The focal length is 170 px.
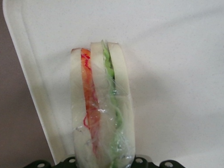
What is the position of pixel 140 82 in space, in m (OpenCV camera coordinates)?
(0.029, -0.002, 0.176)

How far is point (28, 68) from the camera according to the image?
18.7 cm

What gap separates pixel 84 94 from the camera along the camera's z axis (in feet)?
0.397

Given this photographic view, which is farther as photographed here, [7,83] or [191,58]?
[7,83]

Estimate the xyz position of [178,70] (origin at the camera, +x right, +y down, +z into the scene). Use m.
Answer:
(0.067, -0.013, 0.167)

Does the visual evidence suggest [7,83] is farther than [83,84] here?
Yes

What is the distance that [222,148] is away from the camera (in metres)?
0.177

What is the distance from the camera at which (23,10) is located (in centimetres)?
17.9

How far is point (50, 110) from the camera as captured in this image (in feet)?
0.652

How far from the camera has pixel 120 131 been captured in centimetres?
10.8

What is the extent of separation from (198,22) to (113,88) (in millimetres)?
105

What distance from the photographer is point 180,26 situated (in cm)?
15.8

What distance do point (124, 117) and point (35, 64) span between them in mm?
126

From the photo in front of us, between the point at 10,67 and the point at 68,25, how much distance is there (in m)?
0.083

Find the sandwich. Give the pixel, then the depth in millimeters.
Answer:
(101, 116), 112 millimeters

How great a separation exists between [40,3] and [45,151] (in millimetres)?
171

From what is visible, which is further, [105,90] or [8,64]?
[8,64]

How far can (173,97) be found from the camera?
0.570ft
